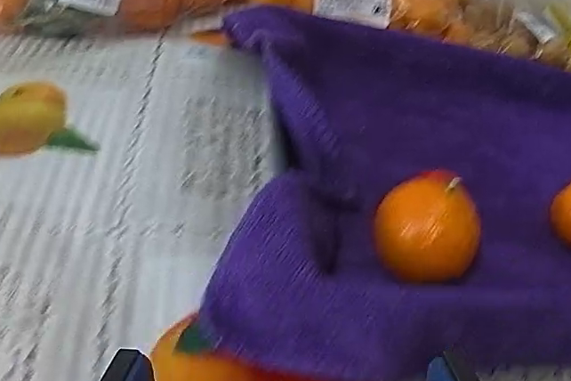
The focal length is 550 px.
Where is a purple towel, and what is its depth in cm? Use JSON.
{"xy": [371, 110], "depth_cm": 30.7}
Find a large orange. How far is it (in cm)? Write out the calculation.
Pixel: (425, 222)
Opposite edges: (373, 227), (479, 227)
Span in pixels = 479 − 373 = 106 px
True span ≈ 4.2 cm
Distance = focal length × true span / span in pixels = 550 × 4.2 / 106 = 21.8 cm
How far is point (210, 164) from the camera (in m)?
0.255
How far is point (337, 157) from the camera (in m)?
0.230
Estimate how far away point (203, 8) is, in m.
0.366
